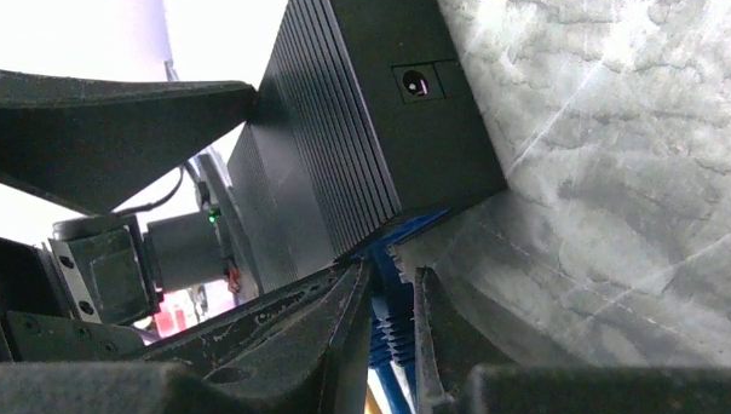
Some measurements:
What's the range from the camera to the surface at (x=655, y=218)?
around 8.3 cm
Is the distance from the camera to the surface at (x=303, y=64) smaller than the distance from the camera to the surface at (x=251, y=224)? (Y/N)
Y
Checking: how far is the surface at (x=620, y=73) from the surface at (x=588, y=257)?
around 3.5 cm
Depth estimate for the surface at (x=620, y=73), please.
around 8.3 cm
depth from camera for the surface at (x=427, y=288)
around 11.9 cm
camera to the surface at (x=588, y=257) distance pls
around 9.8 cm
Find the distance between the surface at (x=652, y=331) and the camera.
around 8.8 cm
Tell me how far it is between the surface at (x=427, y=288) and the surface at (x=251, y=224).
around 13.3 cm
